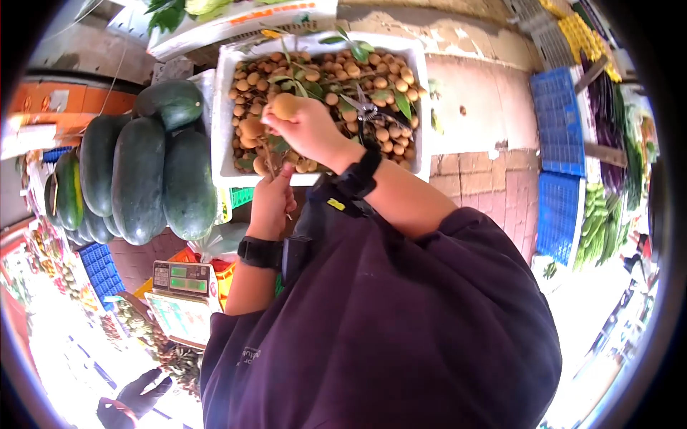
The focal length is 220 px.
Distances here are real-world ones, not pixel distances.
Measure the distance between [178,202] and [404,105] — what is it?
537 millimetres

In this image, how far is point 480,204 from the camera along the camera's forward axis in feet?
3.223

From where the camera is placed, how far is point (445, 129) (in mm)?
826

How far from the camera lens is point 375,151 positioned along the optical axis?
22.7 centimetres

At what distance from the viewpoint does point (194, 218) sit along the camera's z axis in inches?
17.13

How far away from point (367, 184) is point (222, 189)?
45.2cm

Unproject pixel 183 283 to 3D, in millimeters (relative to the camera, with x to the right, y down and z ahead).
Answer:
(-463, 225, 559)

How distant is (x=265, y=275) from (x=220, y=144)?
1.282 ft

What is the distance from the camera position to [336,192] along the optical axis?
0.884ft

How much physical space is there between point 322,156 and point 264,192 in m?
0.099

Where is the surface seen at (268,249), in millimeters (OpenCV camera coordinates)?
(-78, 47, 270)

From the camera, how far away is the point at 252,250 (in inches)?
10.28

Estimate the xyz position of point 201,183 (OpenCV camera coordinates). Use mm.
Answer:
(-294, -68, 441)

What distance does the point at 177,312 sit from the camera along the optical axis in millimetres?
534

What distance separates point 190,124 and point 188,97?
0.088 m

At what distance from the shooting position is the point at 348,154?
220mm

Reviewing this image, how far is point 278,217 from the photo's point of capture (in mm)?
285

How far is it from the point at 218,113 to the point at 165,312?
659 millimetres
